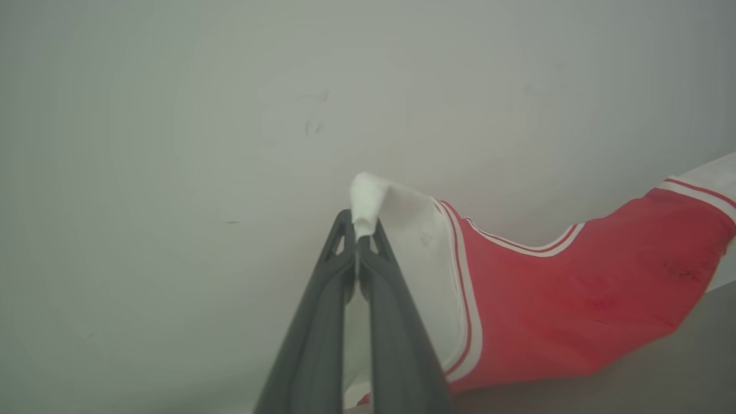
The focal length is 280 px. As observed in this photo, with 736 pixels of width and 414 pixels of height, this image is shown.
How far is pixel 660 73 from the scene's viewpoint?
0.336 metres

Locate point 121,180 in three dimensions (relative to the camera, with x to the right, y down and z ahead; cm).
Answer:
(-26.9, -1.8, 30.2)

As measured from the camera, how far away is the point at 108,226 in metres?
0.319

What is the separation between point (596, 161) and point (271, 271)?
461mm

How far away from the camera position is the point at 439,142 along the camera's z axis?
0.333m

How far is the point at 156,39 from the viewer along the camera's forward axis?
0.258 meters

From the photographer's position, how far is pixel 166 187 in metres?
0.312

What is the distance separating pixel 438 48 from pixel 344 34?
0.328ft

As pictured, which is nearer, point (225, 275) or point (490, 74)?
point (490, 74)

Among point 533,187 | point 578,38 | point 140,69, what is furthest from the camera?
point 533,187

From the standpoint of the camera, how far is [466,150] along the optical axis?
1.119 feet

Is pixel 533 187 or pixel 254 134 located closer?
pixel 254 134

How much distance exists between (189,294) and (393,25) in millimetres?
391

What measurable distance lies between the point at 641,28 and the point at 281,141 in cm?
44.5

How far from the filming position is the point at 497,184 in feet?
1.195

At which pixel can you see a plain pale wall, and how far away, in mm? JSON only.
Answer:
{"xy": [201, 115], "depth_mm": 289}

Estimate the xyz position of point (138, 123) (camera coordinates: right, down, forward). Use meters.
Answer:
(-0.235, -0.076, 0.283)

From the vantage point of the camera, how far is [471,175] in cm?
35.5

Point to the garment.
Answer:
(575, 304)
